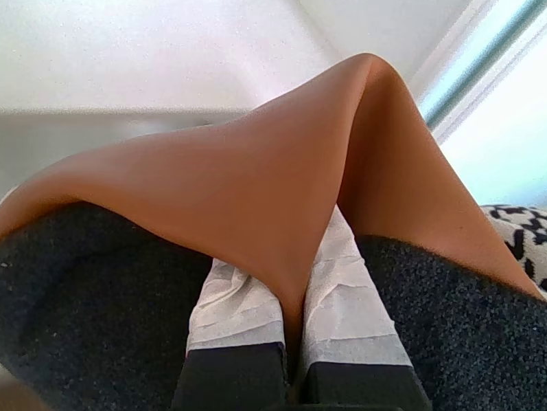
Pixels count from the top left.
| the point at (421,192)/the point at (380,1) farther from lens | the point at (380,1) |
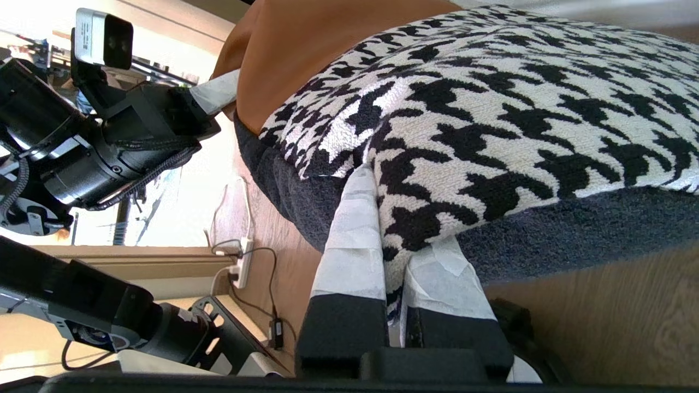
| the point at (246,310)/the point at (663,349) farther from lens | the point at (246,310) |
